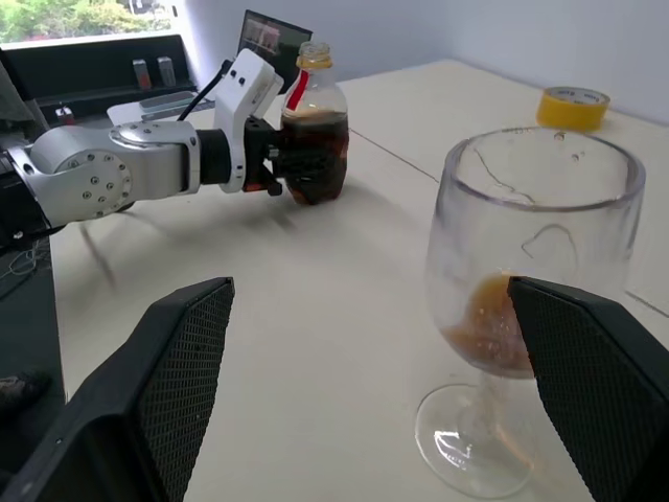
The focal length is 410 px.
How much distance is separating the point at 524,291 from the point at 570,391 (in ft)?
0.087

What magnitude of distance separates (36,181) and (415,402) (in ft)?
1.013

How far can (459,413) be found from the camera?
0.865ft

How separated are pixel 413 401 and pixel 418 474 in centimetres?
4.7

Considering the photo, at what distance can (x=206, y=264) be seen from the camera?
1.284 ft

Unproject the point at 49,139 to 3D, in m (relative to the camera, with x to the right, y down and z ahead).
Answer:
(-0.213, -0.086, 0.311)

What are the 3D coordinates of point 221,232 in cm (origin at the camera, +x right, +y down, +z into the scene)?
(-11.2, -2.0, 42.6)

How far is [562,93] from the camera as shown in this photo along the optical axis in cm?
61.3

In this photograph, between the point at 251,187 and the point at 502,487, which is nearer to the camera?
the point at 502,487

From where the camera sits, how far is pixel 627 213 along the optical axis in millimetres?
149

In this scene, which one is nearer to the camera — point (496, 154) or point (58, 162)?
point (496, 154)

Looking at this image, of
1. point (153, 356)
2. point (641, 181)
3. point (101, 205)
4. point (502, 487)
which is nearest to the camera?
point (153, 356)

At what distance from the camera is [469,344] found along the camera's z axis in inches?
6.67

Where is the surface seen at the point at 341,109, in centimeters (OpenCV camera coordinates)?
(1.2, -14.3, 41.2)

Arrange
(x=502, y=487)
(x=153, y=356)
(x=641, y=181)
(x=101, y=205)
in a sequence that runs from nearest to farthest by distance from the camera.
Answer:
(x=153, y=356) → (x=641, y=181) → (x=502, y=487) → (x=101, y=205)

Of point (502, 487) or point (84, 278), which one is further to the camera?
point (84, 278)

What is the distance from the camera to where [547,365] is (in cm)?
8.8

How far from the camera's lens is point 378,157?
0.555 metres

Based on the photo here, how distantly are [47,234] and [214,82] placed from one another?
196 mm

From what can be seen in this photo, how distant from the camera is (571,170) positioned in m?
0.177

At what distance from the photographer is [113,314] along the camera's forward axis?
34.6 centimetres

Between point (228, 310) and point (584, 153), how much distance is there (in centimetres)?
16.1

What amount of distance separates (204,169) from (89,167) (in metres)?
0.095
